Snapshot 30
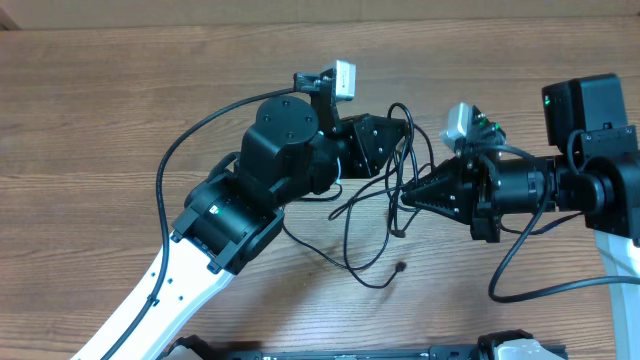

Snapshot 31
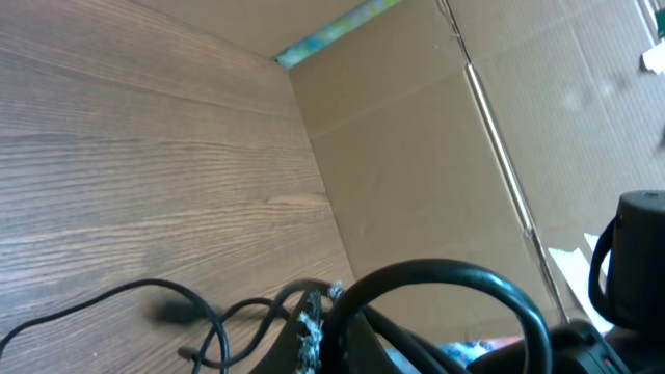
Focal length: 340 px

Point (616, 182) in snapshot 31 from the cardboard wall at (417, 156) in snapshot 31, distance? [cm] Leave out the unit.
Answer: 38.5
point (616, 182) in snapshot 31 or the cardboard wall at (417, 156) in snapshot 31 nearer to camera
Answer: point (616, 182) in snapshot 31
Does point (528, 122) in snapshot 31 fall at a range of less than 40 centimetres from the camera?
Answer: no
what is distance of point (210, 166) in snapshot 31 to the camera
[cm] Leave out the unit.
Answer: 59.8
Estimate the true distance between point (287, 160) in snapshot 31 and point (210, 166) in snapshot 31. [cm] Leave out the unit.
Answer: 24.1
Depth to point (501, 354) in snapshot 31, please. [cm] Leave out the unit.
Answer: 16.2
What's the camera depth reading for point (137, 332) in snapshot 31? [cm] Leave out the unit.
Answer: 41.0
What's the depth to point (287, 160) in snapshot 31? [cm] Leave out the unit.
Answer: 81.2
